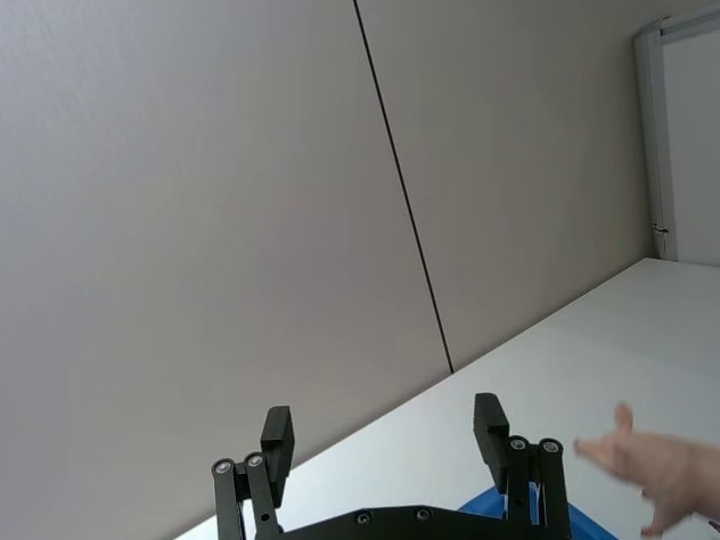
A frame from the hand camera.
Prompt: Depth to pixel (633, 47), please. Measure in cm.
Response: Pixel (633, 47) sits about 66.7 centimetres away.

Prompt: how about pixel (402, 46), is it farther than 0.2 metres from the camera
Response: Yes.

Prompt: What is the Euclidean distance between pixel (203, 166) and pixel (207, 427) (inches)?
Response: roughly 10.7 inches

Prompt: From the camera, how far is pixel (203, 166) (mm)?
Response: I'd say 437 millimetres.

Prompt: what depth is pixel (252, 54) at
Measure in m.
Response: 0.442 metres, roughly.

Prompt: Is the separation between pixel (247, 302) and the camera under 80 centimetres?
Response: Yes.

